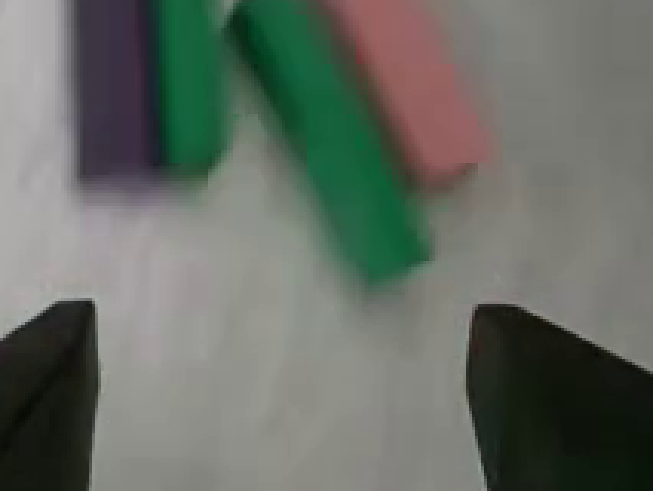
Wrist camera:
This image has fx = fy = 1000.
range to the point at [436, 222]: 12.0 inches.
distant one of the point at [121, 296], the point at [599, 299]: The point at [599, 299].
the point at [213, 136] depth: 10.4 inches.
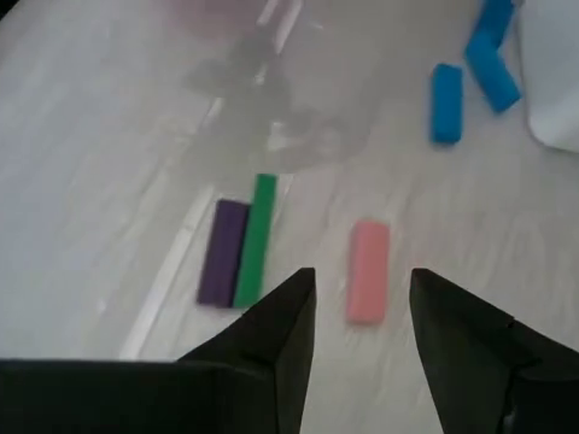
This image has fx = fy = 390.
range to the point at [34, 273]: 10.4 inches.
distant one of the point at [290, 328], the point at [68, 142]: The point at [68, 142].
the point at [471, 153] depth: 13.5 inches.
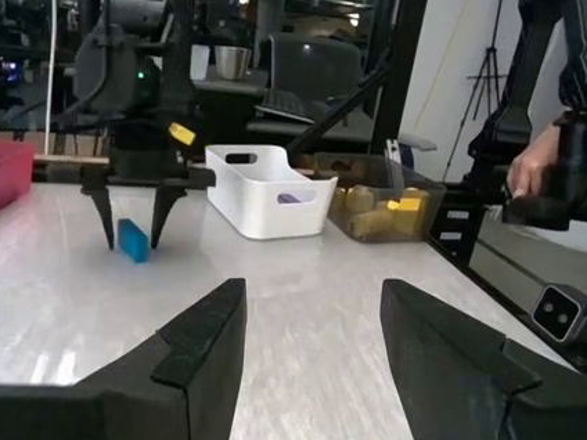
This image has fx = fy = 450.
range to the point at [179, 332]: 2.9 inches.
distant one of the point at [485, 15], the point at [168, 194]: The point at [485, 15].
the point at [140, 11] depth: 17.6 inches.
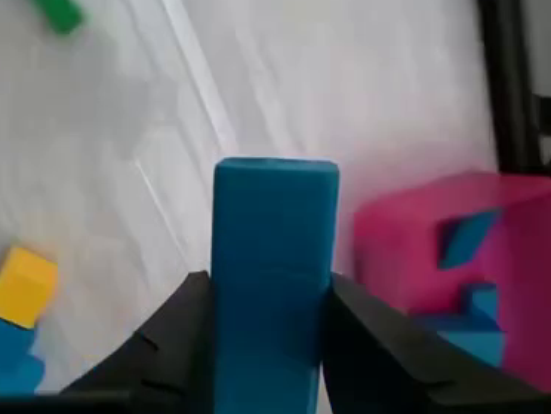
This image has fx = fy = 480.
range to the point at [129, 177]: 10.9 inches.
distant one of the point at [268, 402], the point at [172, 223]: The point at [172, 223].
the point at [265, 306] depth: 3.8 inches.
